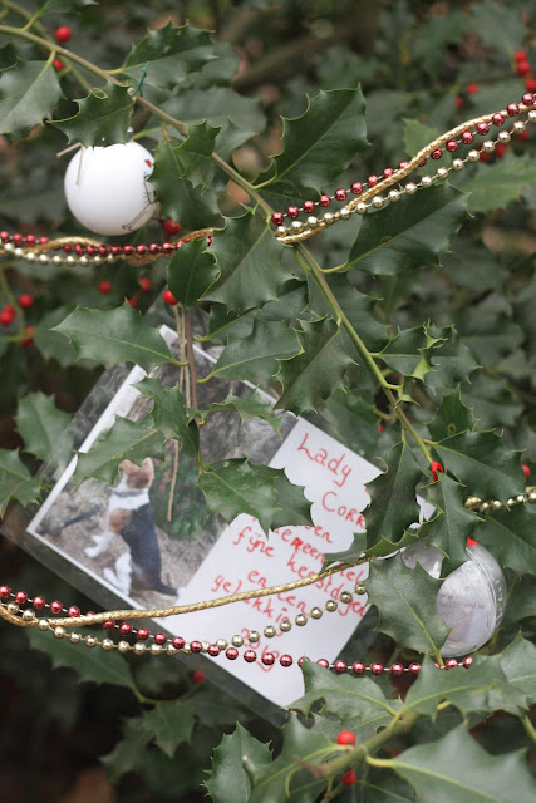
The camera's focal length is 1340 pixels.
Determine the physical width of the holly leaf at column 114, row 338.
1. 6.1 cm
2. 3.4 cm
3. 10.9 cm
2.
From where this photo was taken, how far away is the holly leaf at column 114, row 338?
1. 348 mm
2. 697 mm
2.
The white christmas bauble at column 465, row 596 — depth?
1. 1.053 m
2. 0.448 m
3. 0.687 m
3.
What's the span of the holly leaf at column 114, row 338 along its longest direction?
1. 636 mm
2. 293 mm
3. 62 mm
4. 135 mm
3.
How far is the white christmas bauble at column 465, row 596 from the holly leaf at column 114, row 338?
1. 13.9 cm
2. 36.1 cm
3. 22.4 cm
3.
